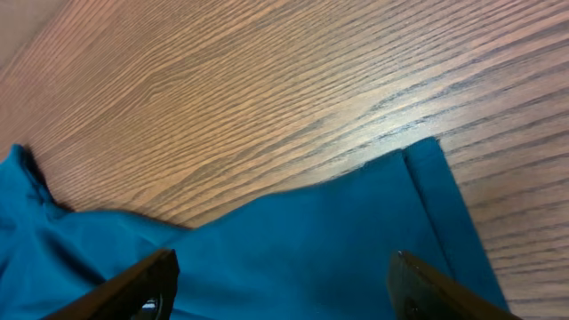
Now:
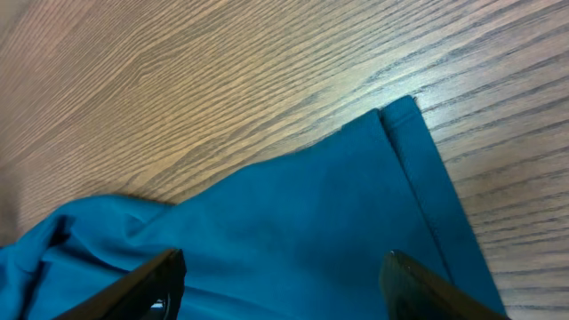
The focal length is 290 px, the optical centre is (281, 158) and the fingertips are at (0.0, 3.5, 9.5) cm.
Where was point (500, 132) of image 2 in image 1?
[498, 163]
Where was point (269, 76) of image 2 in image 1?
[277, 101]
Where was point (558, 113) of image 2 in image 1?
[553, 147]
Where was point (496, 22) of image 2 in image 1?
[494, 60]
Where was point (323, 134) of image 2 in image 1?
[328, 159]
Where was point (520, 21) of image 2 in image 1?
[516, 60]
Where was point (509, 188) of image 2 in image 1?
[508, 218]
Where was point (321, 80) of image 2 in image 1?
[327, 106]
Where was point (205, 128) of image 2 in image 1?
[213, 148]
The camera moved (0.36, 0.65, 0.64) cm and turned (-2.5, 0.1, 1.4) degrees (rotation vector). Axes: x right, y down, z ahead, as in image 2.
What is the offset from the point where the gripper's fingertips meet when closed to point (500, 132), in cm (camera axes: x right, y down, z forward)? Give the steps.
In image 1: (498, 163)
Lens distortion: small
With the camera's turn undone = (498, 163) rotated by (2.5, -0.1, -1.4) degrees = (497, 145)
Disparity in y = 145 - 132 = 13 px
Pixels from centre = 145 - 158 = -13 px
Depth = (focal length × move down - pixels from centre × move ahead) / disparity = (290 × 0.65 - (-13) × 0.64) / 13 = (188.5 - (-8.32)) / 13 = 196.82 / 13 = 15.1 cm
Right of the camera = (x - centre x) × depth / focal length = (500 - 281) × 15.1 / 290 = 11.4 cm
Down from the camera = (y - centre y) × depth / focal length = (132 - 158) × 15.1 / 290 = -1.4 cm
Offset = (right, down, depth) - fingertips = (11.4, -1.4, 15.1) - (0.0, 3.5, 9.5) = (11.4, -4.9, 5.6) cm
Is that point where the fingertips would close? no
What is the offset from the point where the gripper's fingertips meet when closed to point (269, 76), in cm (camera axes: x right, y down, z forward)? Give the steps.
In image 1: (277, 101)
Lens distortion: small
With the camera's turn undone = (277, 101) rotated by (2.5, -0.1, -1.4) degrees = (275, 88)
Disparity in y = 88 - 76 = 12 px
Pixels from centre = 88 - 158 = -70 px
Depth = (focal length × move down - pixels from centre × move ahead) / disparity = (290 × 0.65 - (-70) × 0.64) / 12 = (188.5 - (-44.8)) / 12 = 233.3 / 12 = 19.4 cm
Right of the camera = (x - centre x) × depth / focal length = (269 - 281) × 19.4 / 290 = -0.8 cm
Down from the camera = (y - centre y) × depth / focal length = (76 - 158) × 19.4 / 290 = -5.5 cm
Offset = (right, down, depth) - fingertips = (-0.8, -5.5, 19.4) - (0.0, 3.5, 9.5) = (-0.8, -9.0, 9.9) cm
Is that point where the fingertips would close? no
